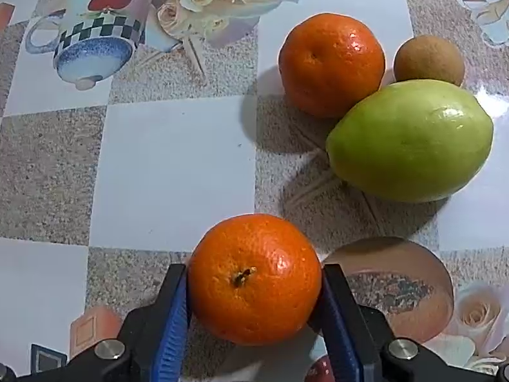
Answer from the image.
Query: Quick one: is the large orange under 2 cm wide?
Result: no
Query: Estimate how far from the lens the brown fruit seen at (428, 60) is.
Result: roughly 12.5 cm
Query: The green fruit seen at (412, 140) and the brown fruit seen at (428, 60): distance?
Result: roughly 3.9 cm
